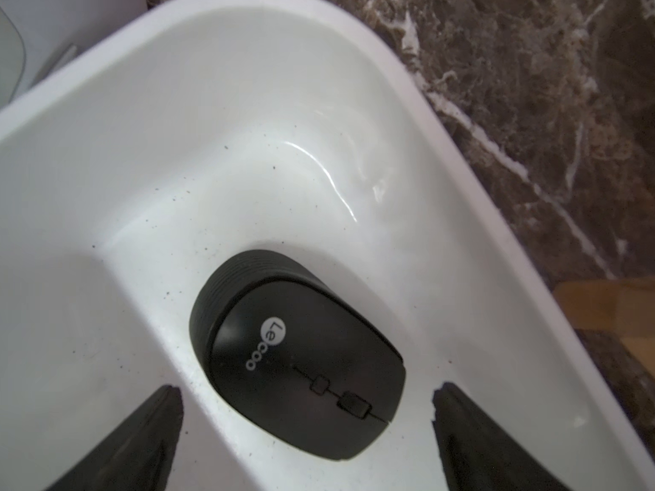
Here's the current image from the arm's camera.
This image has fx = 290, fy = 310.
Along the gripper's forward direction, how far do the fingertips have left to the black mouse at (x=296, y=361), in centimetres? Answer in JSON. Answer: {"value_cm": 1.7}
